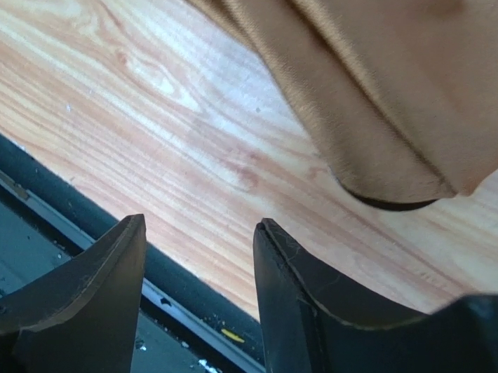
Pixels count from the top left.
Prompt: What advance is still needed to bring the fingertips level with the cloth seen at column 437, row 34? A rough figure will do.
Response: 0.02 meters

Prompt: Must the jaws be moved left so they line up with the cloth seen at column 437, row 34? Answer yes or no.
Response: no

